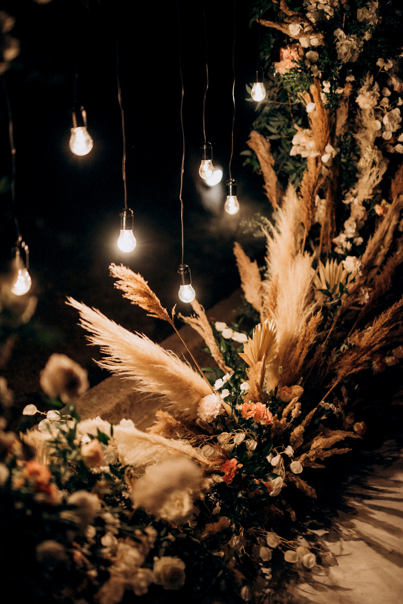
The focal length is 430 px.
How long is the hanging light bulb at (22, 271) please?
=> 12.5 centimetres
